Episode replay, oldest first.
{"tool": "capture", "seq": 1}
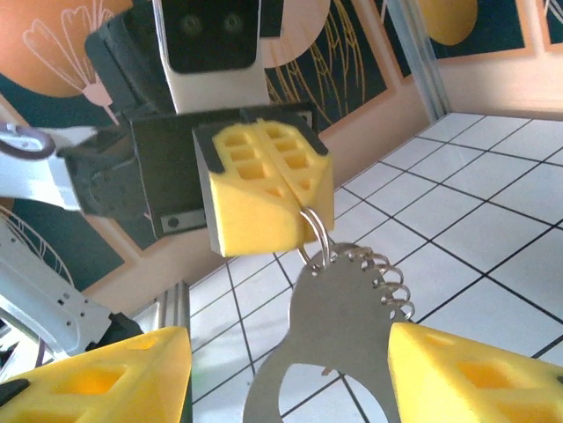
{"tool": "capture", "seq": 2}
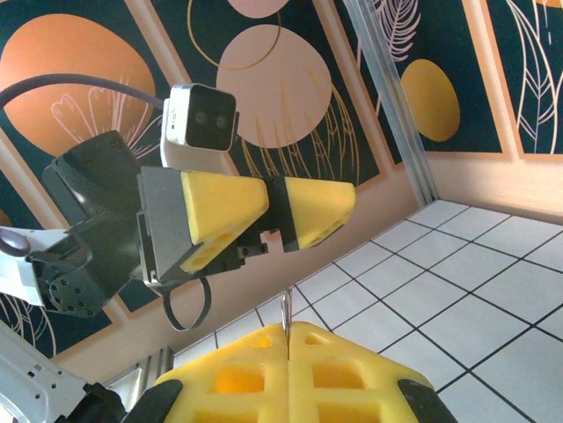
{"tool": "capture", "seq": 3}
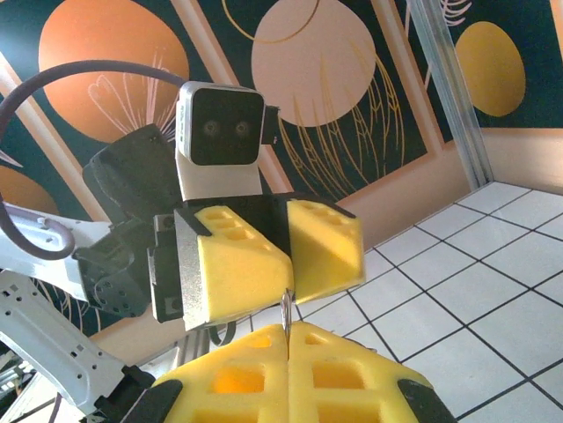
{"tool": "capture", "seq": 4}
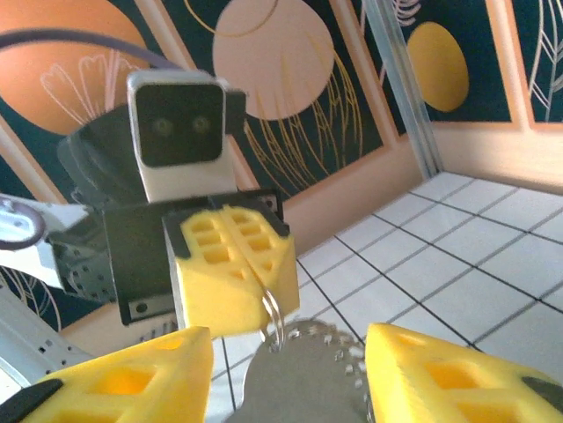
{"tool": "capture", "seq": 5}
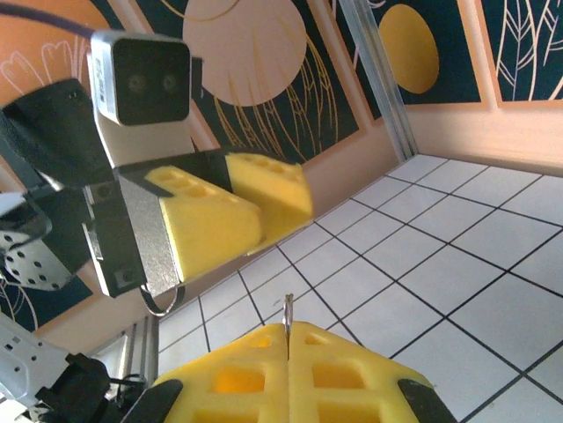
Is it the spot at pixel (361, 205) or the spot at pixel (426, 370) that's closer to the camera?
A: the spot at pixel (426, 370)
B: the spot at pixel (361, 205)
A
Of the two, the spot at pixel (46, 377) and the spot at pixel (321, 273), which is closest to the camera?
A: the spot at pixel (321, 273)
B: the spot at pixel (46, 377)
B
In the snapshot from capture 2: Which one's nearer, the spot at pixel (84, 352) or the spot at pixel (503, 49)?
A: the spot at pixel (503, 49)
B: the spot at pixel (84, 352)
A
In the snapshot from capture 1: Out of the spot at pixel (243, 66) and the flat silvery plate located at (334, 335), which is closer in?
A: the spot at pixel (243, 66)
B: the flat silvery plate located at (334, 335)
B
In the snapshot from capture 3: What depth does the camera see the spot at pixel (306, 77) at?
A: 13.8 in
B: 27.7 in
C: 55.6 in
B
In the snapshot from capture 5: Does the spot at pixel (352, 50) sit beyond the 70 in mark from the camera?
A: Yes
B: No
B
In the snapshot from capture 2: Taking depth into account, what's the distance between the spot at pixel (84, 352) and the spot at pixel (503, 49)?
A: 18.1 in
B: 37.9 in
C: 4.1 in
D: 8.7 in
B
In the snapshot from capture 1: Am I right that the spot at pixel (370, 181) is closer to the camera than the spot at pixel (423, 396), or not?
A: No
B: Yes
A
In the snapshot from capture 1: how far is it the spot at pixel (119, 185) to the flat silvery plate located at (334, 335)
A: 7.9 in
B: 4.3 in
A
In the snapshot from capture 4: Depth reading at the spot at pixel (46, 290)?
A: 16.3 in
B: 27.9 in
B
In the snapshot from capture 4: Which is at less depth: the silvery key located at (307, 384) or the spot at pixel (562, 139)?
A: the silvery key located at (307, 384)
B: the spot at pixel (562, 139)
A
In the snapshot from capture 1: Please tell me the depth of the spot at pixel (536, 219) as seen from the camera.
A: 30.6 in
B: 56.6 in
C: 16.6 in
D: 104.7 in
C
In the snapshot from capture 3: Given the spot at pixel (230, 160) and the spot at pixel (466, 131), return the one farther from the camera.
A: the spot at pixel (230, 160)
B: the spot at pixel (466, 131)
B
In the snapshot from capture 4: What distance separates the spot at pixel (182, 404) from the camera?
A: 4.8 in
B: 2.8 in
B
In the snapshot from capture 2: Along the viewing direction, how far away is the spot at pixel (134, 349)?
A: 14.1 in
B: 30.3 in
B
